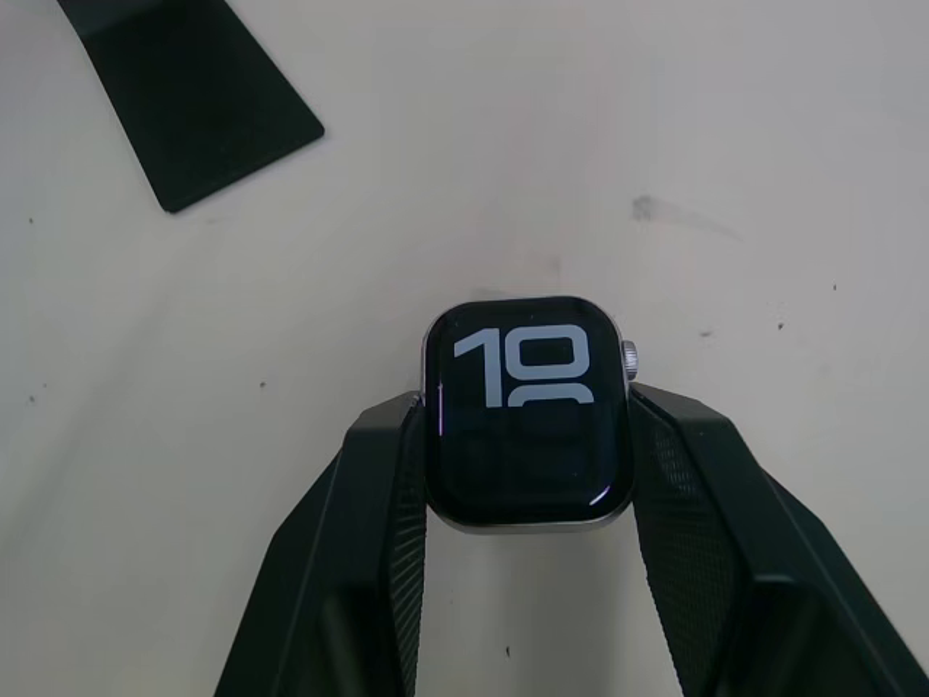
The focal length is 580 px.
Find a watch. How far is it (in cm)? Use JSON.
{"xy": [527, 376], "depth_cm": 9.4}
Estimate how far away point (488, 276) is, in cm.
16.2
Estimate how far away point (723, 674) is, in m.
0.064
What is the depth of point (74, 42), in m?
0.224
